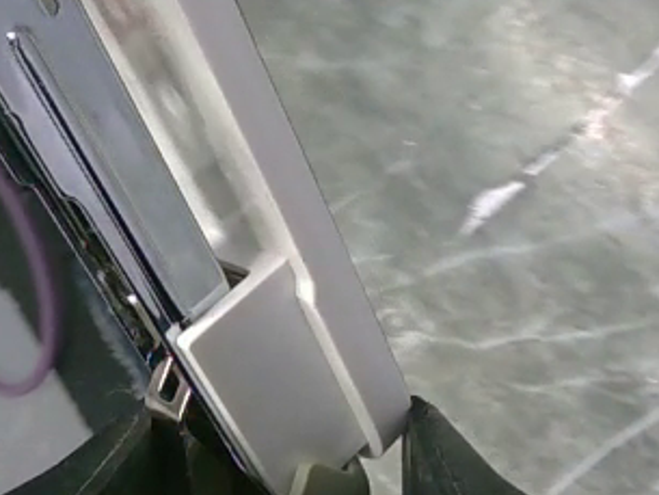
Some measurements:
> Compute the depth of point <169, 180> in camera coordinates.
Point <169, 180> has a depth from the camera of 10.9 cm.
> How far off is point <135, 256> from whoever took this picture?
Relative to the camera, point <135, 256> sits at a depth of 10.9 cm.
> So how far away from us is point <230, 392> in this picture?
Along the camera's viewing axis, point <230, 392> is 11.5 cm out.
> Camera distance of point <297, 424>?
In this image, the depth of point <297, 424> is roughly 12.3 cm.
> Which has more distance from the camera: point <24, 413> or point <124, 29>?
Given point <124, 29> and point <24, 413>, the farther one from the lens is point <24, 413>.
